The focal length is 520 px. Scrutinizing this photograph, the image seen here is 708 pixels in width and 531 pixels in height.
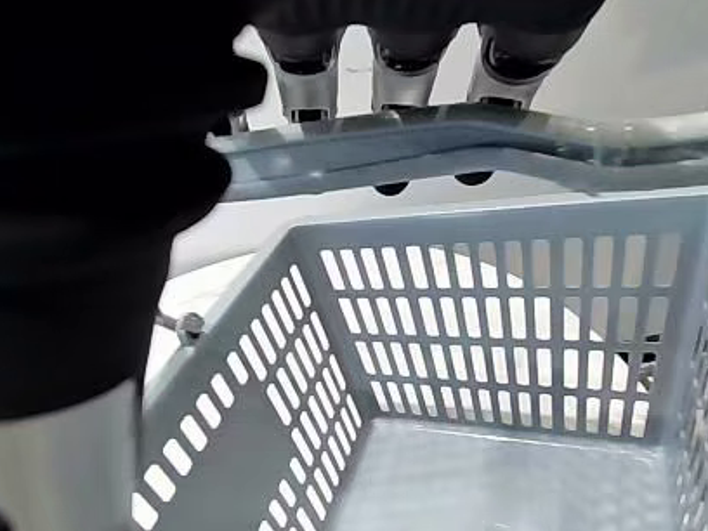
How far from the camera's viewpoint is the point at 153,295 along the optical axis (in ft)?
0.221

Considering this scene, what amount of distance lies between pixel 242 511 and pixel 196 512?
0.039 metres

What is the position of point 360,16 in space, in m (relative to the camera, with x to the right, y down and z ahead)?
(0.001, -0.039, 0.081)

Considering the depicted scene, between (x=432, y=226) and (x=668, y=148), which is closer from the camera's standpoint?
(x=668, y=148)

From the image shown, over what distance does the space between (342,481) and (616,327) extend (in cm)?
21.1

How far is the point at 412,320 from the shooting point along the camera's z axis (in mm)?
364

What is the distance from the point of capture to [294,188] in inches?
4.79

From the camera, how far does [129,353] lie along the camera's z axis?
0.068 m

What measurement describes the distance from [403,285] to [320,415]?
0.111 meters

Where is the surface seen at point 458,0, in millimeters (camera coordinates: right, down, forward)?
(15, -39, 79)

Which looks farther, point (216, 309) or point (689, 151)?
point (216, 309)

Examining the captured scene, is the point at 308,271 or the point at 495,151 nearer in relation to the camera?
the point at 495,151

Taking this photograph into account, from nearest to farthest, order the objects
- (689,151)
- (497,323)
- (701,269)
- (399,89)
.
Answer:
(689,151) < (399,89) < (701,269) < (497,323)

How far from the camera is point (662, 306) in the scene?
309 mm

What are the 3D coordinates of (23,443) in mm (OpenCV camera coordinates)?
(-42, 22, 62)

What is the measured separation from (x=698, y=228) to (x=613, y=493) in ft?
0.575

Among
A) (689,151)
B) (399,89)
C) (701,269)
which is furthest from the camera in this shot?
(701,269)

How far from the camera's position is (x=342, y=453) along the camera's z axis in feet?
1.283

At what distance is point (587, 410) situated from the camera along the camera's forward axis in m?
0.375

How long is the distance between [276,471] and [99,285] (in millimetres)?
295

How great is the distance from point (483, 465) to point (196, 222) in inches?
14.26

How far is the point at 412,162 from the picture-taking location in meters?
0.115

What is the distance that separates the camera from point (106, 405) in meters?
0.068
